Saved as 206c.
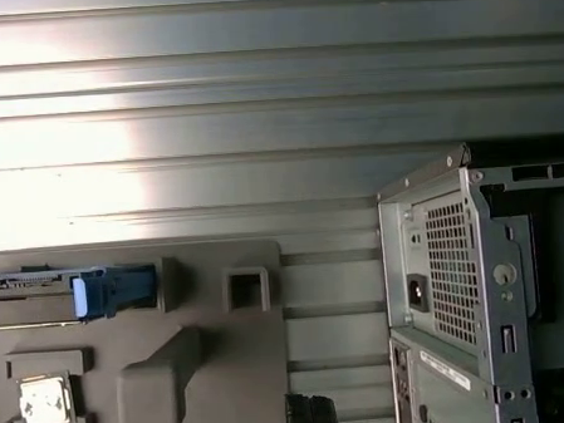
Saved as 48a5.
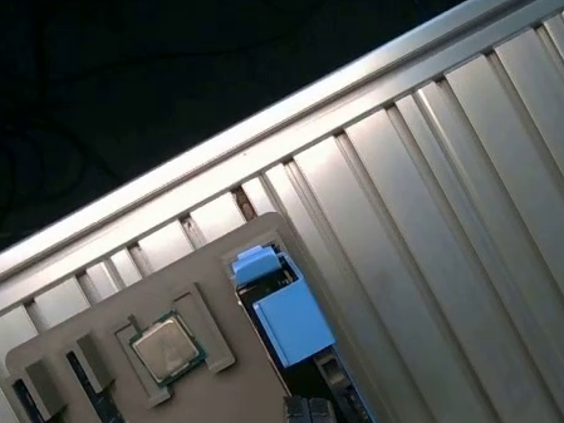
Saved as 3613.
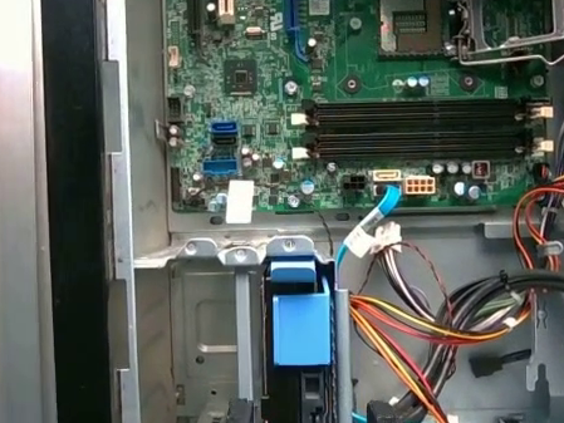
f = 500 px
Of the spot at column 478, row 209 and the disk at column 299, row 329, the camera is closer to the disk at column 299, row 329.
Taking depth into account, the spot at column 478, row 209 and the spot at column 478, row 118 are 2.3 inches apart.
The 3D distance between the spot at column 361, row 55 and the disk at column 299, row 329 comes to 8.0 inches.
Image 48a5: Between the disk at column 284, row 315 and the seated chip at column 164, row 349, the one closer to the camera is the disk.
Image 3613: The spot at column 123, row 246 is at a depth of 6.8 inches.
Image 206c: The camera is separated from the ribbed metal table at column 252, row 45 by 15.3 inches.
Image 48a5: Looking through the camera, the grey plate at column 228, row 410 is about 12.7 inches away.
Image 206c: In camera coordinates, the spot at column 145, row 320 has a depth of 14.2 inches.
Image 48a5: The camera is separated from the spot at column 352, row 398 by 7.1 inches.
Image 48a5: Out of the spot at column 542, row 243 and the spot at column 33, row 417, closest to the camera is the spot at column 33, row 417.
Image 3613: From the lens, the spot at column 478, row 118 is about 12.4 inches away.
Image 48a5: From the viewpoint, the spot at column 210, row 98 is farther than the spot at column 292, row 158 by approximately 32.6 inches.
